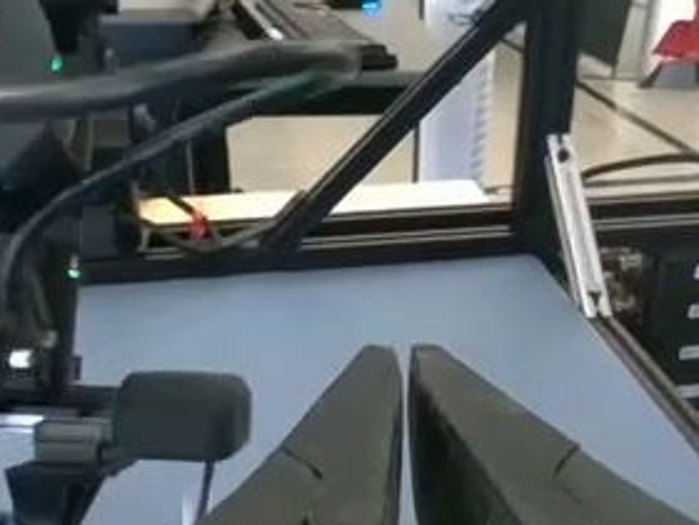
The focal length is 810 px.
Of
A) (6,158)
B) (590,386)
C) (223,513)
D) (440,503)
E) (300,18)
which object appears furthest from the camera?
(300,18)

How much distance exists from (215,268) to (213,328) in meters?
0.086

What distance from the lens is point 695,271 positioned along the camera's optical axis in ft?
2.348

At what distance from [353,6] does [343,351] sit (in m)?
1.026

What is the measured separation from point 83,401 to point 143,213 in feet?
1.492

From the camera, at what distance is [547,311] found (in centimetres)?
60.7

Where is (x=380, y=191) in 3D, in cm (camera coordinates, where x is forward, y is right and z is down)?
(80.0, 3.0, -7.1)

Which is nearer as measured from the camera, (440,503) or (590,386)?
(440,503)

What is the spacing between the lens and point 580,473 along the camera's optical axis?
0.071 metres

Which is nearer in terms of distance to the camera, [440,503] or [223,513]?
[223,513]

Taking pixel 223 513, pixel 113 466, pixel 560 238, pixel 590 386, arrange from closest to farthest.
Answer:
pixel 223 513 → pixel 113 466 → pixel 590 386 → pixel 560 238

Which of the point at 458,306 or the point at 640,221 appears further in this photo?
the point at 640,221

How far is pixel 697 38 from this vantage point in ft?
13.076

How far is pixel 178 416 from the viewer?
255 mm

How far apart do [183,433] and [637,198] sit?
600 millimetres

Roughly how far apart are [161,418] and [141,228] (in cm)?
44.2

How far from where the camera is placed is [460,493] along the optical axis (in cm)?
7.8

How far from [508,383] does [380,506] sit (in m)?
0.474

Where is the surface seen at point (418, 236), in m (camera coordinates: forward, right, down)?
(0.684, 0.057, -0.022)

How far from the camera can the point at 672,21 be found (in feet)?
12.942

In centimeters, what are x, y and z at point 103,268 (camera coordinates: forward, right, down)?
(64.3, -19.7, 0.5)

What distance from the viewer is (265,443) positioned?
472mm

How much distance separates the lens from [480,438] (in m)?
0.077
